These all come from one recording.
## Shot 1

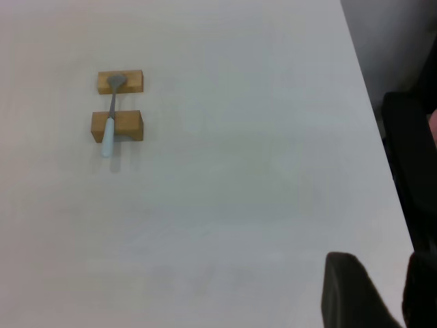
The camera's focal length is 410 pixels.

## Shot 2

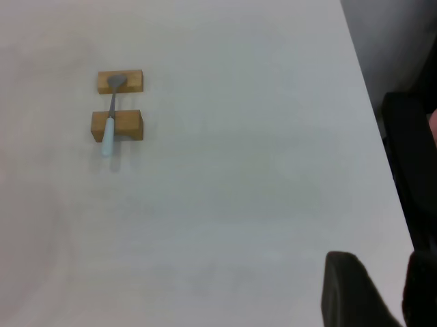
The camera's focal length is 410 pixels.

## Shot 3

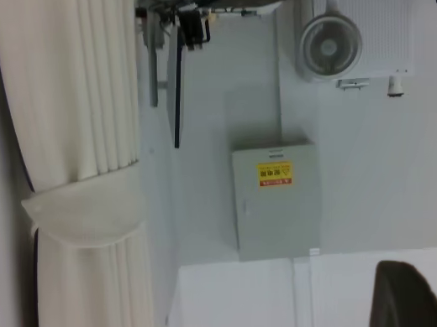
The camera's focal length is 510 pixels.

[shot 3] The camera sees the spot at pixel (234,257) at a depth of 352 cm.
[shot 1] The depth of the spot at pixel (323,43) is 63 cm.
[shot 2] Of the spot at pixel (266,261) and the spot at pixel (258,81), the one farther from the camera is the spot at pixel (258,81).
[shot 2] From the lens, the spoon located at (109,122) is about 50 cm away.
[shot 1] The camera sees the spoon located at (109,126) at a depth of 50 cm.
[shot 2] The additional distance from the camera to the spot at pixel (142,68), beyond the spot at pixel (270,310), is 16 cm.
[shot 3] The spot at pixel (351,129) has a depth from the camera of 332 cm.
